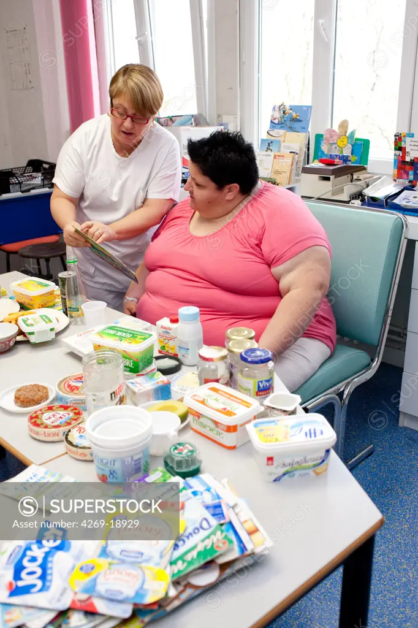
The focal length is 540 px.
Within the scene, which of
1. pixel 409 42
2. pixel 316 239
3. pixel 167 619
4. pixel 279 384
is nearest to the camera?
pixel 167 619

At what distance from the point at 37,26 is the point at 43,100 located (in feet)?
1.79

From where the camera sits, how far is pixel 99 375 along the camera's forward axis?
1.20m

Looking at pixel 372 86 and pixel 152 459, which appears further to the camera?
pixel 372 86

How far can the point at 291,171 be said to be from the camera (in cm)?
277

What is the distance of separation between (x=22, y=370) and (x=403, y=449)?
5.00ft

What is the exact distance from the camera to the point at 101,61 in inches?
161

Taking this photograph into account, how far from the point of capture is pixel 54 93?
14.6 ft

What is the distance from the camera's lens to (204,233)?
1812 millimetres

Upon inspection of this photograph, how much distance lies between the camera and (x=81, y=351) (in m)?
1.45

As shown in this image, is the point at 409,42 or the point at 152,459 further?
the point at 409,42

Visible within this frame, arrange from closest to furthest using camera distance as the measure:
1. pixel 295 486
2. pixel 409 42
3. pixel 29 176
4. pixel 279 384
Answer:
pixel 295 486 → pixel 279 384 → pixel 409 42 → pixel 29 176

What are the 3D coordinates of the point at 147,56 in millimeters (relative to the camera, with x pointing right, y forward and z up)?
(-437, 3824, 1829)

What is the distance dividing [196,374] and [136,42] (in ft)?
11.0

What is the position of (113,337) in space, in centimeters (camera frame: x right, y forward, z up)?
(-25, 139, -6)

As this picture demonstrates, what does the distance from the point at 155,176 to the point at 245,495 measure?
1455mm

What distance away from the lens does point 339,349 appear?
191 centimetres

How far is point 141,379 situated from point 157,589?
0.57 metres

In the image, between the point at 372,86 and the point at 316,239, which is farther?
the point at 372,86

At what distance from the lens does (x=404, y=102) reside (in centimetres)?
252

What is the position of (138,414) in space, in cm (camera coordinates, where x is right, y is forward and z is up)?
(-13, 99, -18)

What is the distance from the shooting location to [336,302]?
1911 millimetres

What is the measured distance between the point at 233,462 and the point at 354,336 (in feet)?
3.35
